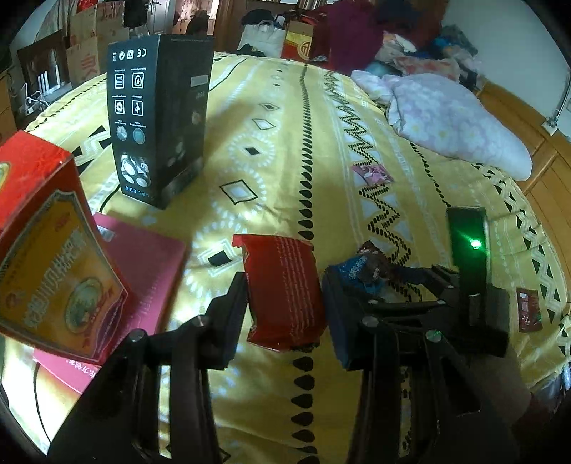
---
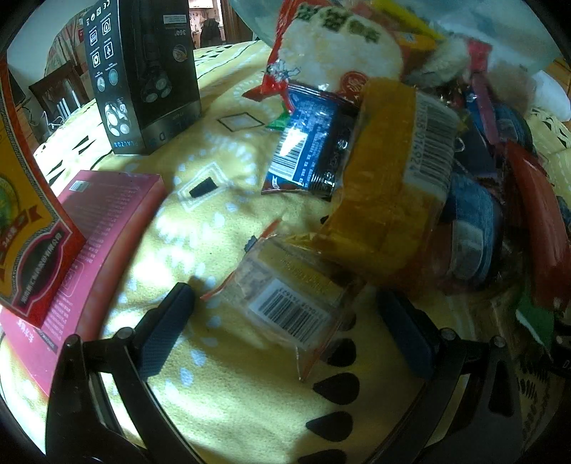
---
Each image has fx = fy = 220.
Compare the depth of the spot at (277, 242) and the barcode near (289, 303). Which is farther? The spot at (277, 242)
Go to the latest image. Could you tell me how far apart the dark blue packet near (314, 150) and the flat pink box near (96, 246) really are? 15.2 cm
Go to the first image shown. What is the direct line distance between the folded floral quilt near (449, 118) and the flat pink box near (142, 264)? 92.0 cm
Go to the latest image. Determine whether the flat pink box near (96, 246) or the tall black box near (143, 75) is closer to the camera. The flat pink box
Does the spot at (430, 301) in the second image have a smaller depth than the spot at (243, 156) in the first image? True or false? True
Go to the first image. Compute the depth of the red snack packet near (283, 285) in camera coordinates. 12.3 cm
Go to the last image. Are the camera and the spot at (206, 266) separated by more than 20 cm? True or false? False
